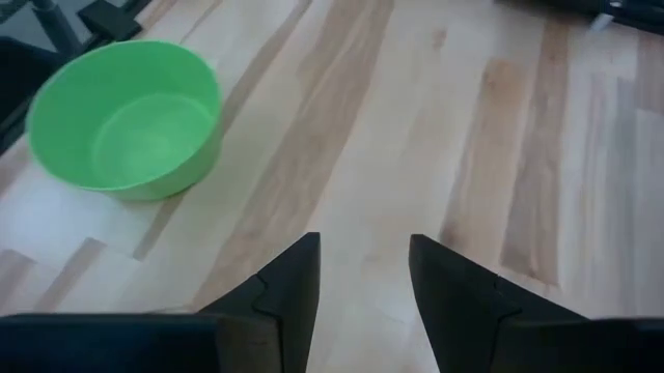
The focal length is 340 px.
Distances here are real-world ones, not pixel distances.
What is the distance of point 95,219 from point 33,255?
1.62 inches

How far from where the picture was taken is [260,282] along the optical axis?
0.071m

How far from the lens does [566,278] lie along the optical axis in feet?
0.733

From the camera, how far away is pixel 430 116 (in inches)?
10.84

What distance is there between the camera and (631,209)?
0.807 ft

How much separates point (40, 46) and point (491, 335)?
15.66 inches

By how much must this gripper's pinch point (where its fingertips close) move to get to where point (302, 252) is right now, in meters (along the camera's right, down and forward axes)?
(-0.020, -0.002, -0.021)

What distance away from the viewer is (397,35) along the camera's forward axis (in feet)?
1.026

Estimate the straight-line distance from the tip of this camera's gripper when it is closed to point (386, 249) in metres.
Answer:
0.123

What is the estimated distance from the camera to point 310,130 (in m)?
0.265

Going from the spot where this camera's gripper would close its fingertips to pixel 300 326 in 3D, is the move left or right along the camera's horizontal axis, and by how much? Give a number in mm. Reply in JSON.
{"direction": "left", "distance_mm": 19}

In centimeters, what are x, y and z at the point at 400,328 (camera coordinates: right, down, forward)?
(3.9, 8.6, 20.7)

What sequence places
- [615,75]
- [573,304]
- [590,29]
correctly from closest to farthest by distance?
[573,304]
[615,75]
[590,29]

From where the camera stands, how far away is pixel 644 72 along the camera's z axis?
0.998 feet

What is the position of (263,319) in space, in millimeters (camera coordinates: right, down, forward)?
(-12, 21, 53)

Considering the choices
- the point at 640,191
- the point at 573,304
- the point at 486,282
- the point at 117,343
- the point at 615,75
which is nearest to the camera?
the point at 117,343

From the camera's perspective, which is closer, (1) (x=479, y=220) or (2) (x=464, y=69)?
(1) (x=479, y=220)

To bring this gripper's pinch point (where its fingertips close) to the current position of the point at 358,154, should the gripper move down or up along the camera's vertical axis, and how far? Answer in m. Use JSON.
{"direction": "up", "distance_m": 0.045}

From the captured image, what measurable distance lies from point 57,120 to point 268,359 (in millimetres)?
251

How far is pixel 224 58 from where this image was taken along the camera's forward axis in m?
0.293

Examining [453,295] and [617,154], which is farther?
[617,154]

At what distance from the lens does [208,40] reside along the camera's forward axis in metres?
0.301

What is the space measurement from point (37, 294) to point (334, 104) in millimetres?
239

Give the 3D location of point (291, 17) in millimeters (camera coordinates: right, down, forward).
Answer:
(-45, -164, 317)

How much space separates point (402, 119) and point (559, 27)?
20.1 cm

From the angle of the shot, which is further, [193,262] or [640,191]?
[640,191]

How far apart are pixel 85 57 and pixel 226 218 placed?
14.4 centimetres
